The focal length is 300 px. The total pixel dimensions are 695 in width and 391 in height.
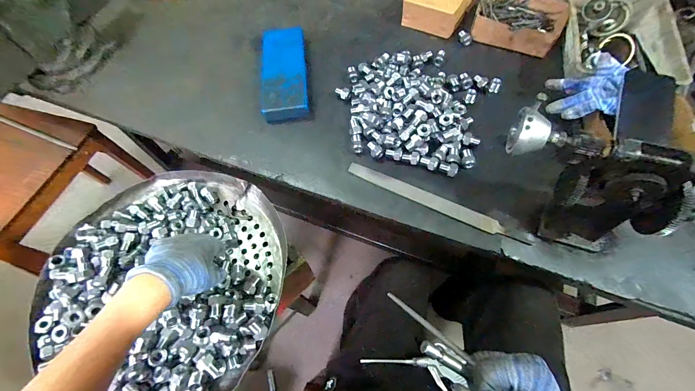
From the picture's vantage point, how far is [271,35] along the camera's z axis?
2.178ft

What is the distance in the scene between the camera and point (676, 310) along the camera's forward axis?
405 millimetres

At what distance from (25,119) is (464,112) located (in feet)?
3.02

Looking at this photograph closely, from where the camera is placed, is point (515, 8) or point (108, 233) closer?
point (108, 233)

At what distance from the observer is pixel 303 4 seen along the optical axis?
0.77 m

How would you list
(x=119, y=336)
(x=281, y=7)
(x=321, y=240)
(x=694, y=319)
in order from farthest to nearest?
(x=321, y=240), (x=281, y=7), (x=694, y=319), (x=119, y=336)

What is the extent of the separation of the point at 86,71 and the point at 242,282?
23.67 inches

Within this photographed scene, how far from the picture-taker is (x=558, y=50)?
61.2 cm

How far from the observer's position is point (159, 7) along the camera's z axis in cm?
75.6

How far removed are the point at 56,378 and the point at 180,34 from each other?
0.75 meters

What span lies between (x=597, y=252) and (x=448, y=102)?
32.9cm

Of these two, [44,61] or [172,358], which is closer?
[172,358]

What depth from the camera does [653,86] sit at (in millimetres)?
505

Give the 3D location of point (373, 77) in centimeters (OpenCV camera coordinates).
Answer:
(5.2, -23.8, 59.8)

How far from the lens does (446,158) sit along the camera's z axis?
0.50 metres

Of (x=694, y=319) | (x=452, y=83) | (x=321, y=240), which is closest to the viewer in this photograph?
(x=694, y=319)

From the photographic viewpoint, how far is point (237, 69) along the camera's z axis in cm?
64.5

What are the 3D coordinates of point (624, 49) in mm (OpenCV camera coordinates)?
(515, -271, 552)

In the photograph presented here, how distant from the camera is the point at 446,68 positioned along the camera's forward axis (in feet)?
2.02

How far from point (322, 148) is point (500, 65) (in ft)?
1.38

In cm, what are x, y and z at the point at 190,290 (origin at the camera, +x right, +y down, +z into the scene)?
(-18.0, 10.9, 34.0)

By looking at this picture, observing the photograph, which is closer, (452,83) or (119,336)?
(119,336)

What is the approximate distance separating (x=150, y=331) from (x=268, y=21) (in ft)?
2.36
